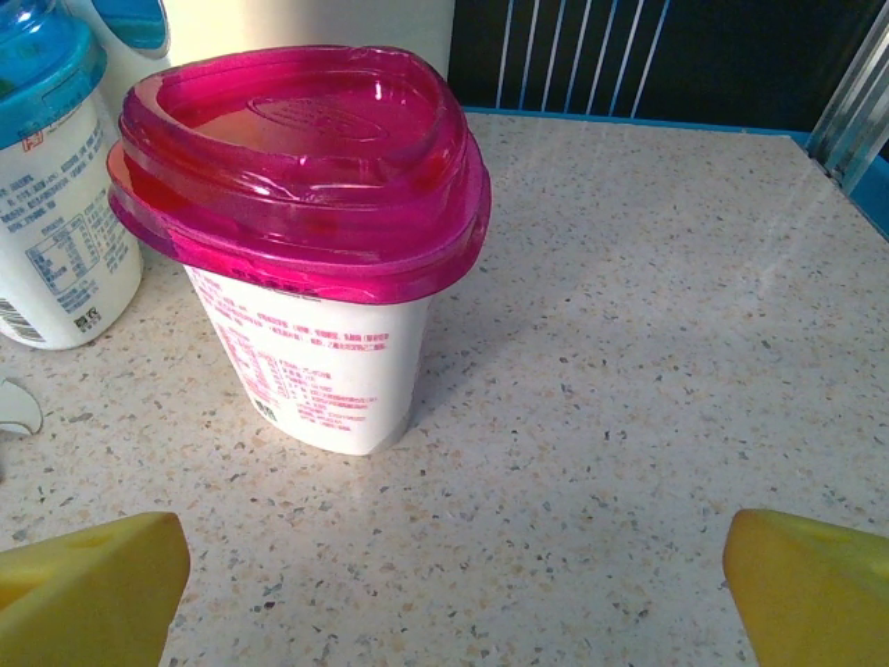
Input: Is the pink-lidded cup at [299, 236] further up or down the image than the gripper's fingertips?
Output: up
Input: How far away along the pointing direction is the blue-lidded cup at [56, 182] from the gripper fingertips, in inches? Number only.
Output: 4.5
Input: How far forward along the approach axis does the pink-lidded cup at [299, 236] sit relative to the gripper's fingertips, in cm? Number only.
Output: 4.2
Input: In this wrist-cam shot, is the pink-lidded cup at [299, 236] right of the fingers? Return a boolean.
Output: false
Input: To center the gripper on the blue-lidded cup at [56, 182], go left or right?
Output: left
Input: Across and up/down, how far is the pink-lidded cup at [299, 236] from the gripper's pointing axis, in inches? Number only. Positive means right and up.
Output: [-1.3, 1.6]
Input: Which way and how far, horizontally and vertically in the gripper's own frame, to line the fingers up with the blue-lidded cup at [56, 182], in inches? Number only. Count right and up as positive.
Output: [-5.2, 1.6]
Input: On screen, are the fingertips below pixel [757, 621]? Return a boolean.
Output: false
